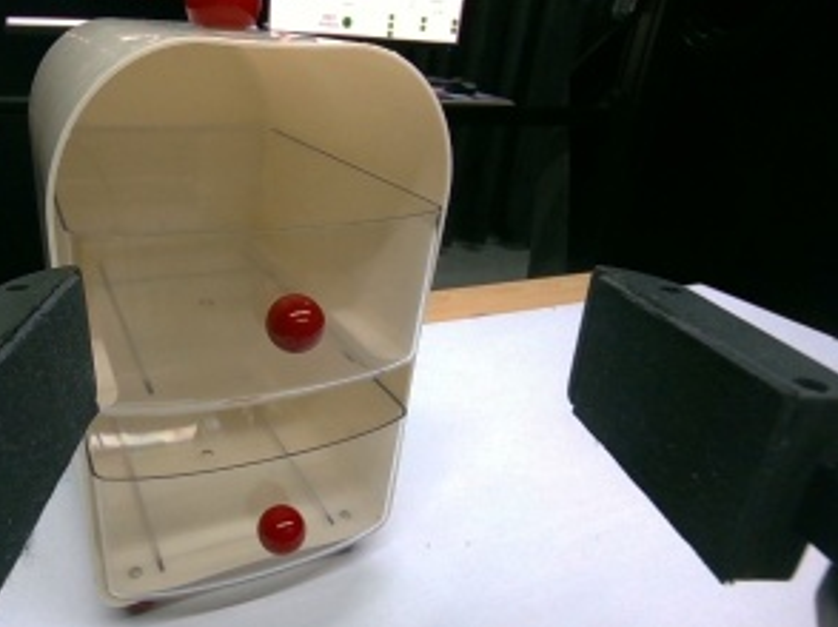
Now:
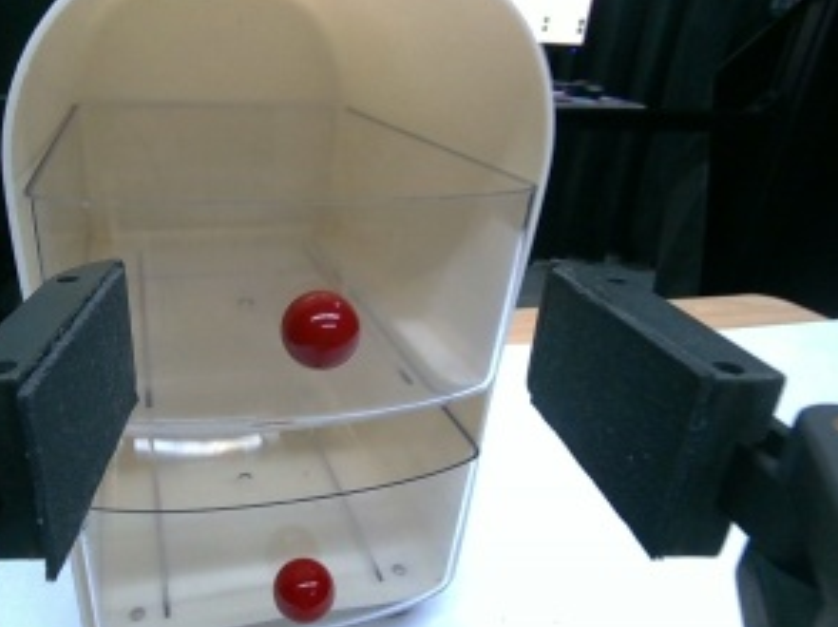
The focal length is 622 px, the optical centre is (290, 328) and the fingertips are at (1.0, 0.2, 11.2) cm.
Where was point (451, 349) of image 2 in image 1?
[379, 331]
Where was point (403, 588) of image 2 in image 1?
[350, 528]
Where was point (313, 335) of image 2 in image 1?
[292, 328]
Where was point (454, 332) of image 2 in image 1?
[380, 317]
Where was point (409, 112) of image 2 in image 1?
[332, 138]
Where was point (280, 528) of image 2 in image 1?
[254, 485]
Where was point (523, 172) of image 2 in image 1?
[431, 195]
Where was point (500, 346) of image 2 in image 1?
[419, 326]
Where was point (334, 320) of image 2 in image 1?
[307, 315]
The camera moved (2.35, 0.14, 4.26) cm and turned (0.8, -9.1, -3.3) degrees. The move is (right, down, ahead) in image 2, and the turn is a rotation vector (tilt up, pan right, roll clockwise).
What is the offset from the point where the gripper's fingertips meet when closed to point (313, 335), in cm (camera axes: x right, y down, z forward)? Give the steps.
Match in image 1: (292, 328)
Lens distortion: small
Corrected for the turn = (292, 328) rotated by (-0.8, 9.1, 3.3) degrees = (391, 340)
Disparity in x = 391 - 313 = 78 px
Pixels from centre = 391 - 290 = 101 px
Depth = (focal length * move right - pixels from centre * move ahead) / disparity = (622 * 2.35 - 101 * 4.26) / 78 = (1461.7 - 430.26) / 78 = 1031.44 / 78 = 13.2 cm
Right of the camera = (x - centre x) * depth / focal length = (313 - 290) * 13.2 / 622 = 0.5 cm
Down from the camera = (y - centre y) * depth / focal length = (335 - 328) * 13.2 / 622 = 0.1 cm
Offset = (right, down, depth) - fingertips = (0.5, 0.1, 13.2) - (1.0, 0.2, 11.2) = (-0.5, -0.1, 2.0) cm
Between the fingers? no
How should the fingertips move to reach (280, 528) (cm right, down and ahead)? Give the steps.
Match in image 1: (254, 485)
Lens distortion: small
Corrected for the turn = (254, 485) rotated by (-0.8, 9.1, 3.3) degrees = (344, 495)
Disparity in x = 344 - 280 = 64 px
Pixels from centre = 344 - 290 = 54 px
Depth = (focal length * move right - pixels from centre * move ahead) / disparity = (622 * 2.35 - 54 * 4.26) / 64 = (1461.7 - 230.04) / 64 = 1231.66 / 64 = 19.2 cm
Right of the camera = (x - centre x) * depth / focal length = (280 - 290) * 19.2 / 622 = -0.3 cm
Down from the camera = (y - centre y) * depth / focal length = (528 - 328) * 19.2 / 622 = 6.2 cm
Offset = (right, down, depth) - fingertips = (-0.3, 6.2, 19.2) - (1.0, 0.2, 11.2) = (-1.3, 6.0, 8.0) cm
Between the fingers? no
